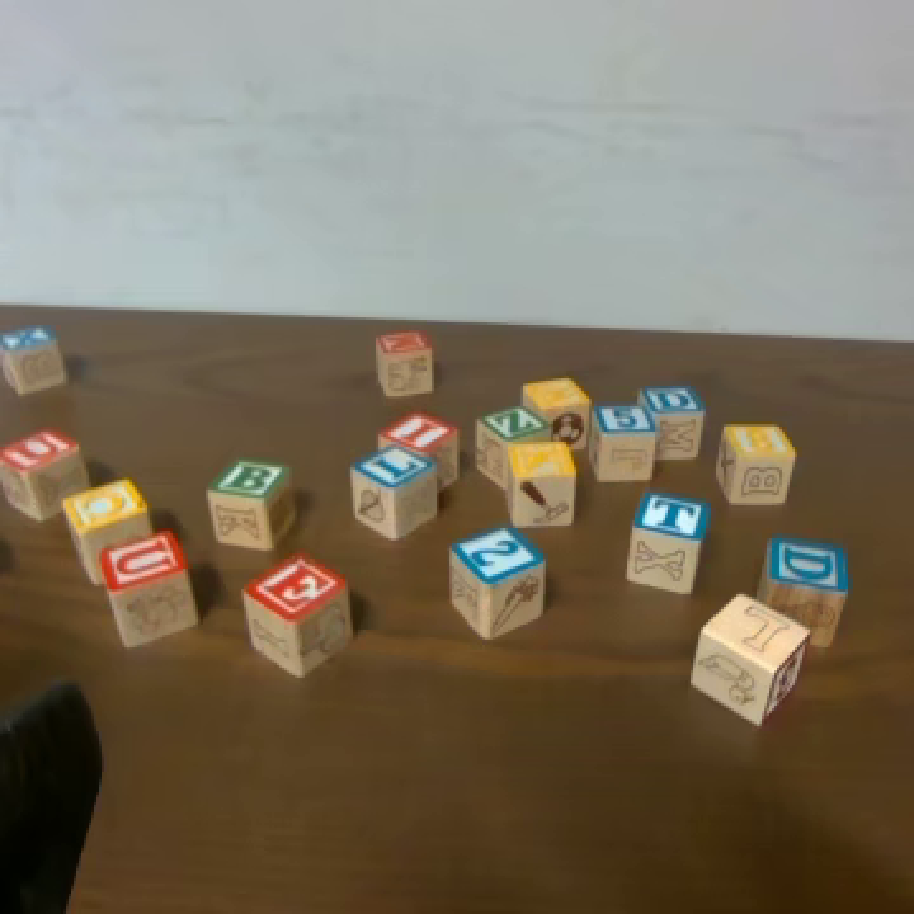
depth from camera for the blue-lettered cube at pixel <498, 567>
(in m) 0.331
Does the blue-lettered cube at pixel <498, 567> have a width larger than 0.07 metres? Return a boolean. False
depth of the red-lettered cube at pixel <295, 597>
(in m) 0.314
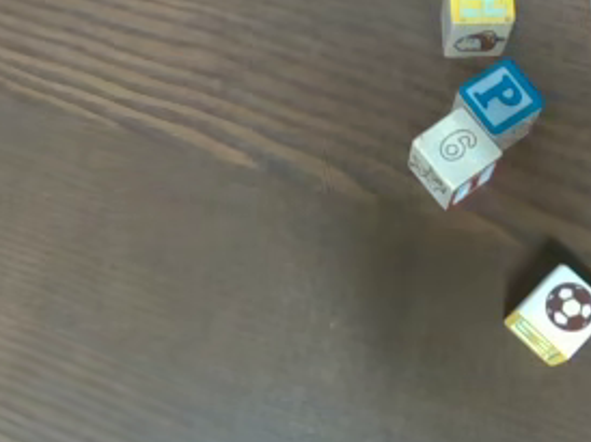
depth from camera for the yellow-topped cube at pixel <477, 11>
(in m) 0.332
depth of the blue-lettered cube at pixel <497, 98>
(in m) 0.322
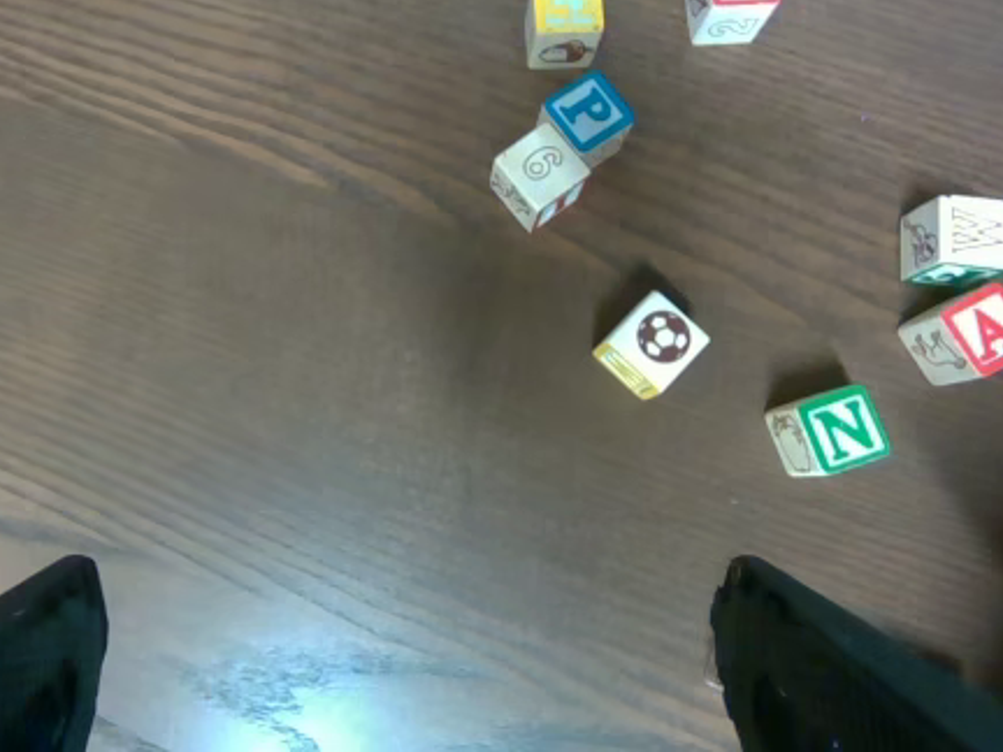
depth from camera for the blue-lettered cube at pixel <586, 110>
(in m) 0.325
depth of the yellow-topped cube at pixel <565, 12>
(in m) 0.335
